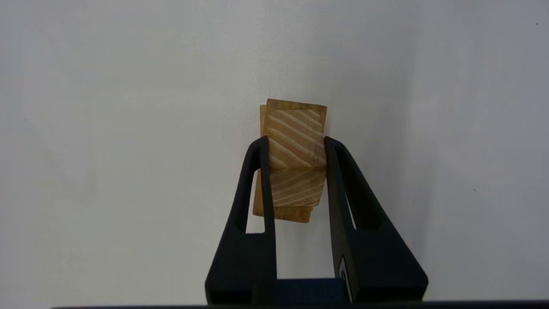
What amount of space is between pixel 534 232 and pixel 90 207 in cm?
29.4

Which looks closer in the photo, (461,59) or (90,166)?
(461,59)

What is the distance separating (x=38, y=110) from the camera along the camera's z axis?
0.185m

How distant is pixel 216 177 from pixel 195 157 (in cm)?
1.9

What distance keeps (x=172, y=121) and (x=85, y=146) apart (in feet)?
0.213

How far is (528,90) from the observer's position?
0.533ft

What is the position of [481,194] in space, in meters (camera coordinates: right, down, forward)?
(0.127, 0.023, 0.172)

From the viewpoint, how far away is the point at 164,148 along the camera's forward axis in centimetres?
18.3

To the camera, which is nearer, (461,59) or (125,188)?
(461,59)

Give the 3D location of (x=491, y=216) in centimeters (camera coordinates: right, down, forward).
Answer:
(13.5, 3.7, 17.4)

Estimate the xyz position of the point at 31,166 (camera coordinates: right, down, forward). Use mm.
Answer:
(-173, 6, 191)

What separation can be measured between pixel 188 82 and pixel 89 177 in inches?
3.80

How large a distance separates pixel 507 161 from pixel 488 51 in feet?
0.220

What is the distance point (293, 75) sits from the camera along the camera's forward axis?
17.0 cm

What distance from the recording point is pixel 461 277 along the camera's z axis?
0.180 meters

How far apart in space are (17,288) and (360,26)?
30.3 cm

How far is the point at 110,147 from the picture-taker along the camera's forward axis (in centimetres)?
18.5

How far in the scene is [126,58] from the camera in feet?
0.579

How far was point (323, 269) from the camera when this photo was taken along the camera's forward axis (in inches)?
7.33

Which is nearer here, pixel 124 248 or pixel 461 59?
pixel 461 59

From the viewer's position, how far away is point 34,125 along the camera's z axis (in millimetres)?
187
